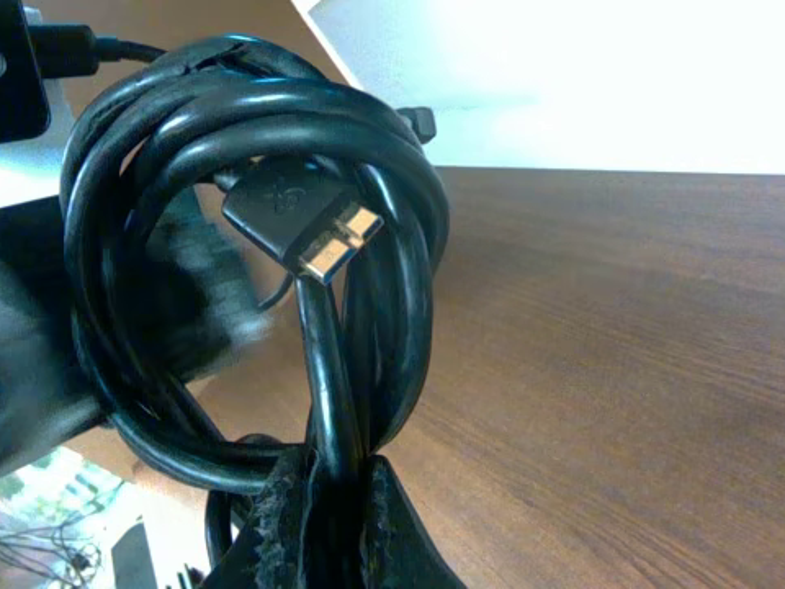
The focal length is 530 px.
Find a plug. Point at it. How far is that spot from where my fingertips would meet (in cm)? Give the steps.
Where the fingertips would meet: pixel (346, 487), depth ≈ 9.5 cm
Plug: pixel (295, 210), depth ≈ 8.8 cm
Ahead = object depth - fingertip depth = 8.8 - 9.5 = -0.7 cm
Right of the fingertips ≈ -0.8 cm
Down from the fingertips ≈ -4.8 cm
Total distance = sqrt(ahead^2 + right^2 + down^2) = sqrt((-0.7)^2 + (-0.8)^2 + (-4.8)^2) = 4.9 cm
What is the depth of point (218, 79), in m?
0.09
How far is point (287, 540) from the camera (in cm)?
6.4
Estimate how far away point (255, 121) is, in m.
0.08
